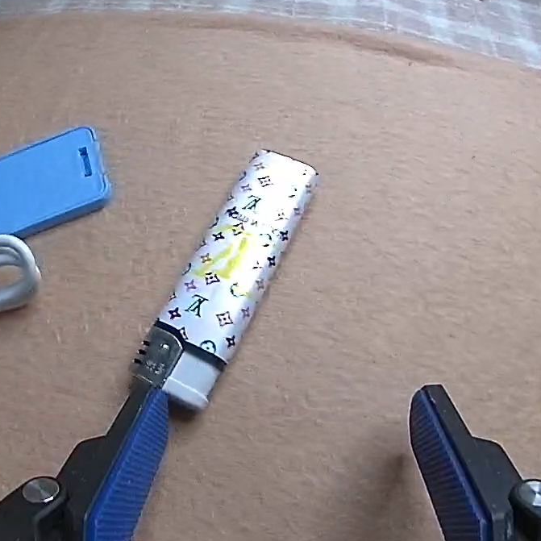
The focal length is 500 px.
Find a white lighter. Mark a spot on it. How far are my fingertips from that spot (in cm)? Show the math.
Where the fingertips would meet: at (291, 401), depth ≈ 12.9 cm
White lighter: at (197, 332), depth ≈ 12.9 cm
Forward = object depth - fingertip depth = 12.9 - 12.9 = 0.0 cm
Right of the fingertips ≈ -2.5 cm
Down from the fingertips ≈ -1.9 cm
Straight-line distance = sqrt(forward^2 + right^2 + down^2) = sqrt(0.0^2 + (-2.5)^2 + (-1.9)^2) = 3.1 cm
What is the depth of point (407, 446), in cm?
12.9
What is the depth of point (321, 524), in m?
0.119
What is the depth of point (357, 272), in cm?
15.1
